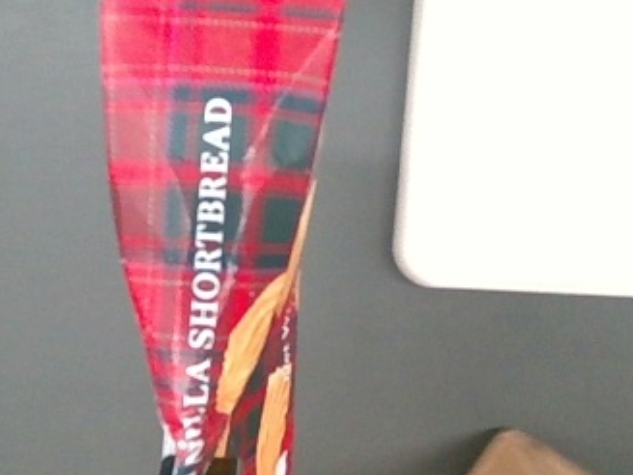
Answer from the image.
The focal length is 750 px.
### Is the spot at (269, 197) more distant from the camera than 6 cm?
Yes.

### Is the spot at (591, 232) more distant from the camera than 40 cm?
Yes.

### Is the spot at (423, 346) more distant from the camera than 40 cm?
Yes.

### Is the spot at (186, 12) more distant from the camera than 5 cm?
Yes.

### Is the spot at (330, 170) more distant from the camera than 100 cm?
No.

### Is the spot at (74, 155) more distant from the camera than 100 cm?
No.

